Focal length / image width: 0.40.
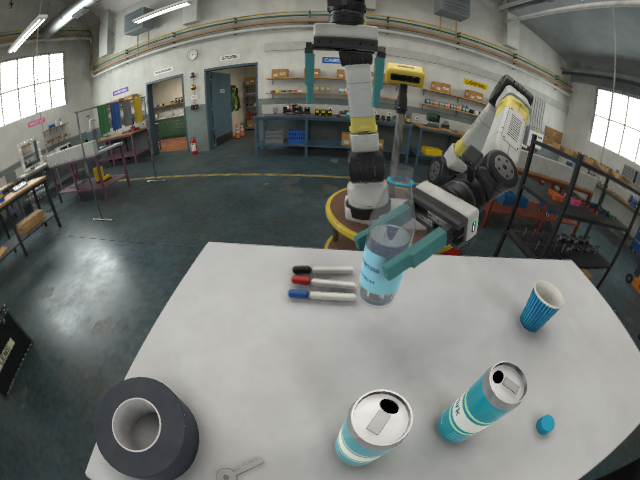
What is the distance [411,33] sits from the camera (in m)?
4.040

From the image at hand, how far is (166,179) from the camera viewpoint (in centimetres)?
403.4

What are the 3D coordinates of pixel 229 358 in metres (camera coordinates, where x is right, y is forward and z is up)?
(-0.146, 0.361, -0.191)

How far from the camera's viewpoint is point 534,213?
2.756m

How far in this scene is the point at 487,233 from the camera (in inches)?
105.91

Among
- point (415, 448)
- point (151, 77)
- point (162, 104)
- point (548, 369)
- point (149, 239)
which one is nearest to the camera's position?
point (415, 448)

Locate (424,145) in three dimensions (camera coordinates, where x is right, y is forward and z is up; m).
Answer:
(2.529, 5.482, 2.287)

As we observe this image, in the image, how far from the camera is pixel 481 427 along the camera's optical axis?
0.633 ft

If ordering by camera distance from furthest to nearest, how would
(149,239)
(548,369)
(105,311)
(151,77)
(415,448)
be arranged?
(151,77), (149,239), (105,311), (548,369), (415,448)

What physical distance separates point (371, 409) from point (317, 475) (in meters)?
0.155

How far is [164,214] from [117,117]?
1823 millimetres

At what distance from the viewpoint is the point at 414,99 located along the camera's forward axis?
490.9 centimetres

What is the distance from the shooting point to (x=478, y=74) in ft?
14.031

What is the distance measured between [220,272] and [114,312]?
1755 millimetres

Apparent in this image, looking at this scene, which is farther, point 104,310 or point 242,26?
point 242,26

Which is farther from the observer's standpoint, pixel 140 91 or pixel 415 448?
pixel 140 91

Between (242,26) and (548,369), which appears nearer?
(548,369)

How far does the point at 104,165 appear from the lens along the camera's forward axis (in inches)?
224.70

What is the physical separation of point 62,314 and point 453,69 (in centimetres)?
769.1

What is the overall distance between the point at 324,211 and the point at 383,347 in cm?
263.2

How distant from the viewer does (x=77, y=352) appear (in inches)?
43.13

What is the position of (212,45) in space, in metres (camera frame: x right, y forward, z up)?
(-2.535, 4.354, 4.587)

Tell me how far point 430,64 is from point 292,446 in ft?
21.173
